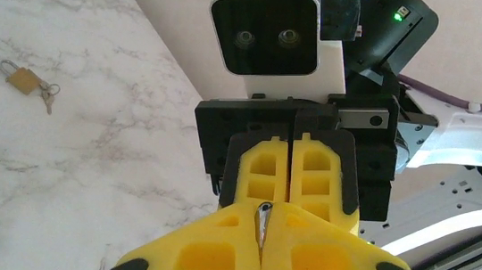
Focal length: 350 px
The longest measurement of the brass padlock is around 4.6 centimetres.
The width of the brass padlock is 2.3 centimetres.
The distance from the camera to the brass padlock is 37.0 centimetres.
